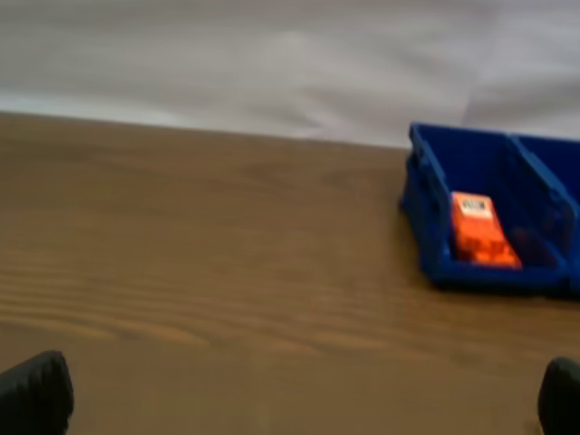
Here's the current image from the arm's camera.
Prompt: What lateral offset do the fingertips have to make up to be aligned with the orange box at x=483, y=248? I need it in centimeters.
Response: right 13.2

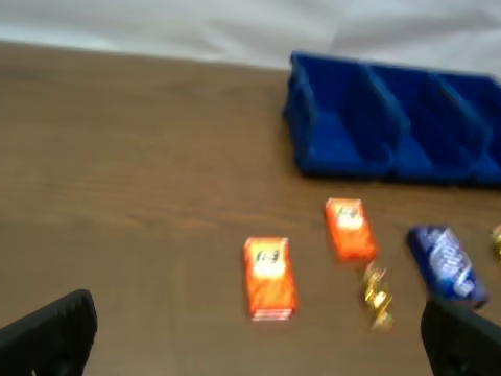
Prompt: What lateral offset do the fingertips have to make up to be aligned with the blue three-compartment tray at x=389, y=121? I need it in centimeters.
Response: right 13.1

